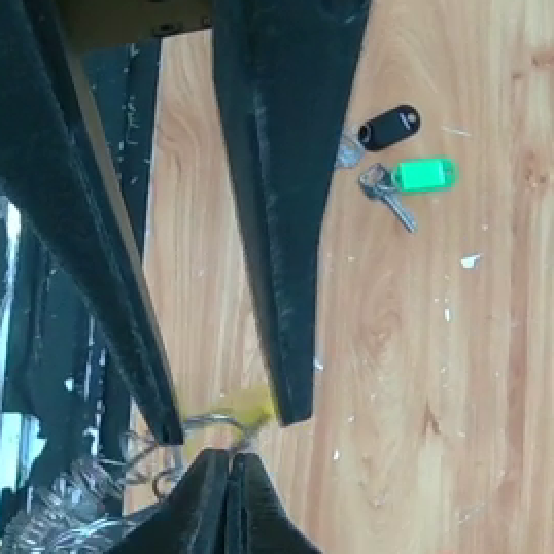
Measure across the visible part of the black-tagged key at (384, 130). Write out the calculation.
Real size ~ 4.8 cm
Edges: (360, 143), (419, 113)
Apparent size = sqrt((419 - 360)**2 + (143 - 113)**2) = 66 px
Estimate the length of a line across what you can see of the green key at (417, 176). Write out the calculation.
Real size ~ 4.7 cm
Edges: (392, 176), (456, 176)
Apparent size = 456 - 392 = 64 px
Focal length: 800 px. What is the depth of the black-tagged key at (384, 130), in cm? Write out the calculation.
Distance from the camera = focal length * real size / apparent size = 800 * 4.8 / 66 = 58.2 cm
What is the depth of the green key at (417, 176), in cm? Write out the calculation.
Distance from the camera = focal length * real size / apparent size = 800 * 4.7 / 64 = 58.8 cm
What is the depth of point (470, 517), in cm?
55.1
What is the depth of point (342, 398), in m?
0.541
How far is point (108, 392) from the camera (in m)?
0.514
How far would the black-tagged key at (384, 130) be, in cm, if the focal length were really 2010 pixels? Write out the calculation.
Distance from the camera = focal length * real size / apparent size = 2010 * 4.8 / 66 = 146.2 cm
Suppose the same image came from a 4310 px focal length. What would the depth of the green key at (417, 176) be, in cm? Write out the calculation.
Distance from the camera = focal length * real size / apparent size = 4310 * 4.7 / 64 = 316.5 cm
